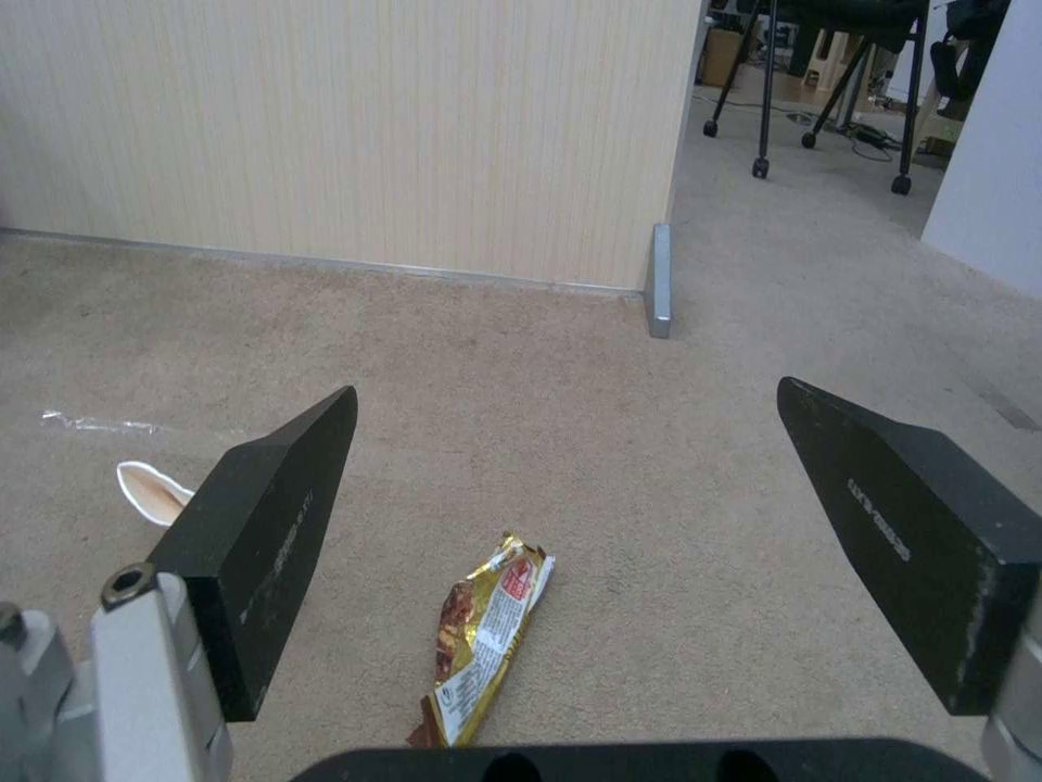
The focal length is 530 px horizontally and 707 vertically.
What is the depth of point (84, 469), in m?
0.60
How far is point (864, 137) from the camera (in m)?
2.44
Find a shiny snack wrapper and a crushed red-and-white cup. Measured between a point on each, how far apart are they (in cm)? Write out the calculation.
Shiny snack wrapper: pixel (484, 641), depth ≈ 46.7 cm
Crushed red-and-white cup: pixel (152, 493), depth ≈ 46.8 cm
Gap across the image ≈ 31.1 cm
Depth gap = 46.8 - 46.7 = 0.1 cm
Straight-line distance = sqrt(gap across the image^2 + depth gap^2) = sqrt(31.1^2 + 0.1^2) = 31.1 cm
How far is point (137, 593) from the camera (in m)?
0.07
